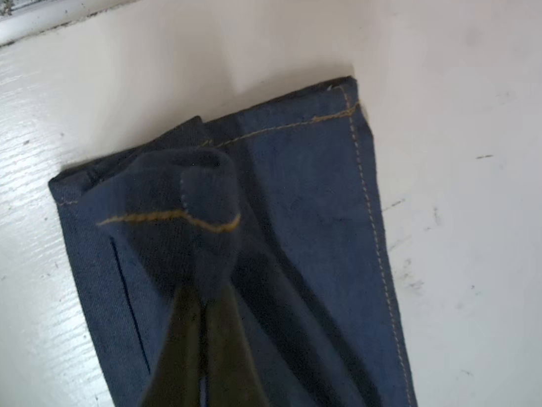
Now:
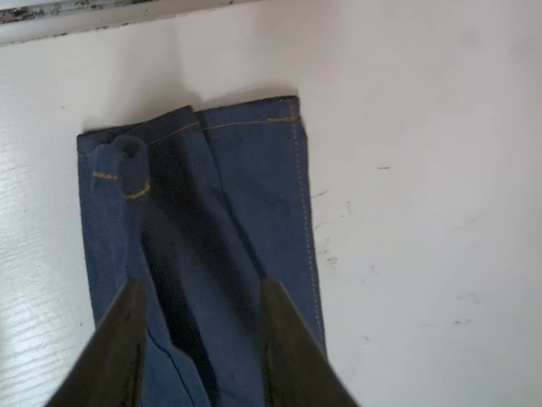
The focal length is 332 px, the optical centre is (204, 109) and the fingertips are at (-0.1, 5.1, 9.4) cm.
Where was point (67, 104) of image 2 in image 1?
[32, 137]
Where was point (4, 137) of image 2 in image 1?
out of view
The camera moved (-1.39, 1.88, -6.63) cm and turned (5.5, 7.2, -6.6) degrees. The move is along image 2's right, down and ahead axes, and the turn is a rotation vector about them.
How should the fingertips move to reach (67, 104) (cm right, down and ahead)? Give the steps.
In image 1: (32, 137)
Lens distortion: small
Without the rotation = (32, 137) rotated by (-5.5, -7.2, 6.6) degrees = (-31, 149)
Disparity in x = -31 - 67 = -98 px
Pixels from centre = -31 - 204 = -235 px
Depth = (focal length * move right - pixels from centre * move ahead) / disparity = (332 * (-1.39) - (-235) * (-6.63)) / (-98) = (-461.48 - 1558.05) / (-98) = -2019.53 / (-98) = 20.6 cm
Right of the camera = (x - centre x) * depth / focal length = (67 - 204) * 20.6 / 332 = -8.5 cm
Down from the camera = (y - centre y) * depth / focal length = (104 - 109) * 20.6 / 332 = -0.3 cm
From the fingertips = (right, down, depth) - fingertips = (-8.5, -0.3, 20.6) - (-0.1, 5.1, 9.4) = (-8.4, -5.4, 11.2) cm
Would the fingertips close on that exact spot? no
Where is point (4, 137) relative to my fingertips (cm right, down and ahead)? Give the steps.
In image 1: out of view, so can't triangulate
Depth: about 19.9 cm
Right of the camera: about -12.0 cm
Down from the camera: about 1.5 cm
From the fingertips = (right, down, depth) - fingertips = (-12.0, 1.5, 19.9) - (-0.1, 5.1, 9.4) = (-11.9, -3.6, 10.5) cm
Would the fingertips close on that exact spot? no
